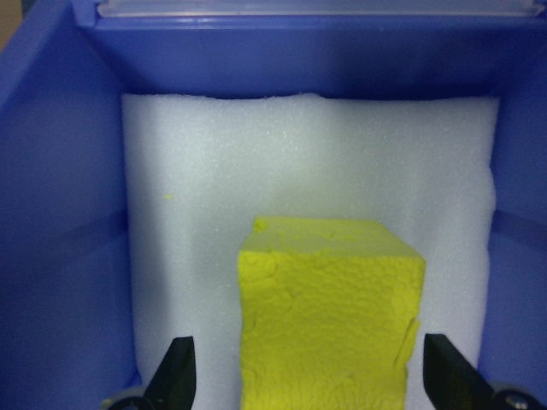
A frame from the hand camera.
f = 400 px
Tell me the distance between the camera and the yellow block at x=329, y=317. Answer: Around 0.139 metres.
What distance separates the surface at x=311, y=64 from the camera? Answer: Around 0.166 metres.
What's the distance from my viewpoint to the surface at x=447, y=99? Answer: Around 0.186 metres.
